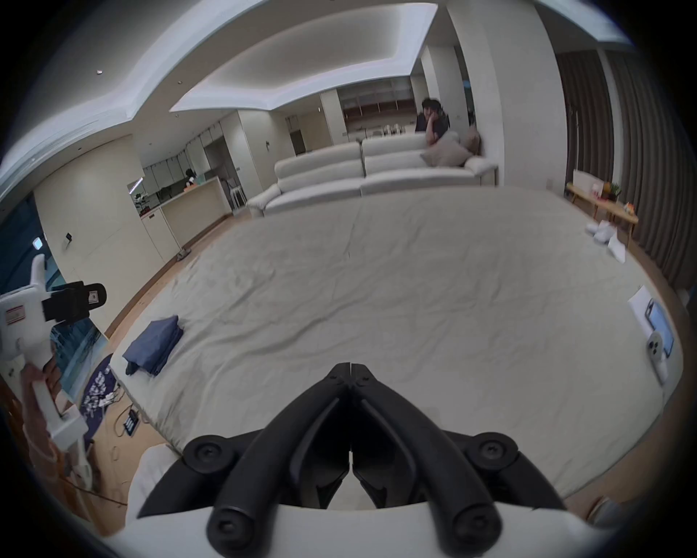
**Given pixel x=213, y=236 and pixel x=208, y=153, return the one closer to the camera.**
Pixel x=213, y=236.

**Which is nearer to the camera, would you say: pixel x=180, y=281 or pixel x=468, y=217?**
Pixel x=468, y=217.

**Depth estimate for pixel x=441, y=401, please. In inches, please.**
9.0 inches.

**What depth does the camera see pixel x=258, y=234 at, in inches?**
35.6 inches.

